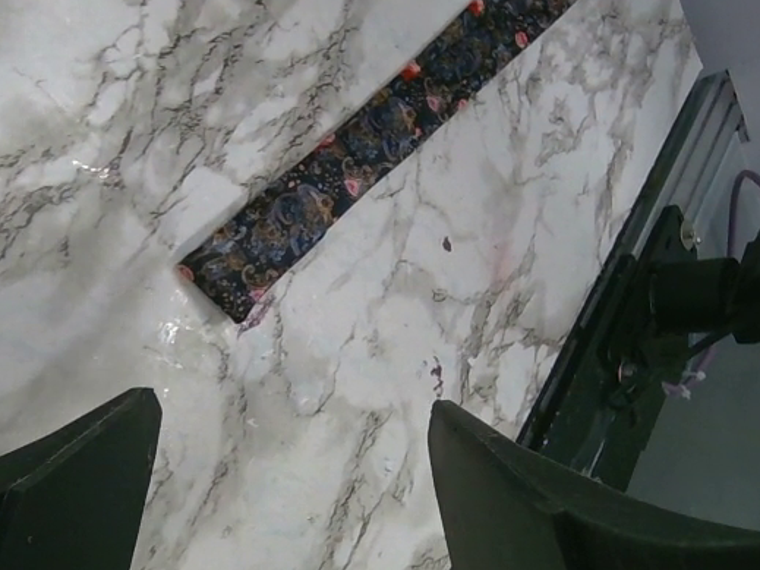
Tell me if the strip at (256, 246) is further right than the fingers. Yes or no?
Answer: No
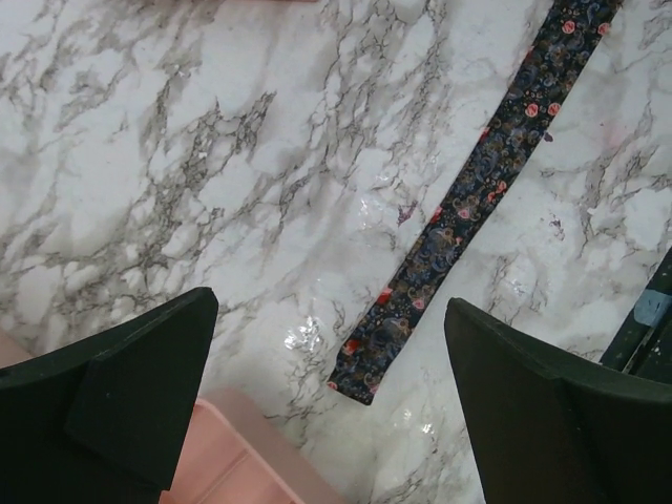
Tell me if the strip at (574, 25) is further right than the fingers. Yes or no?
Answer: Yes
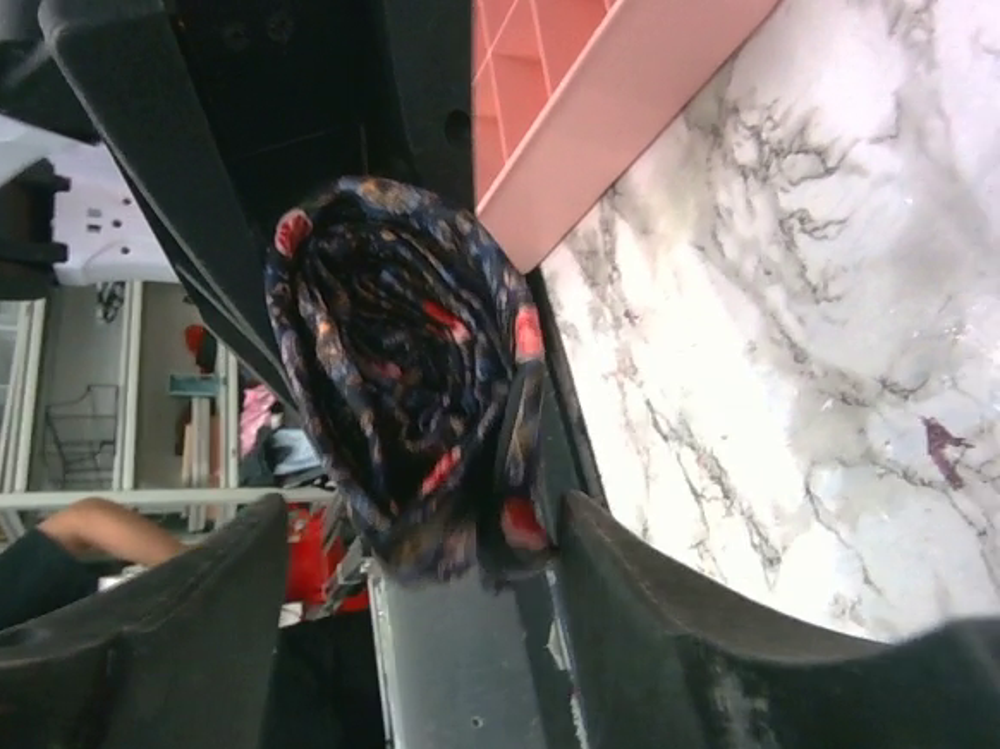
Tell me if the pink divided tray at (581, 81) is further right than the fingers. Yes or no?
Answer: Yes
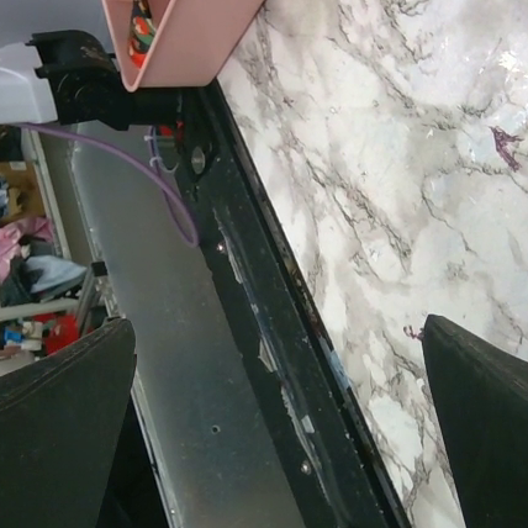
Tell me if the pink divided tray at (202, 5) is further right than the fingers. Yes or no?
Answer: No
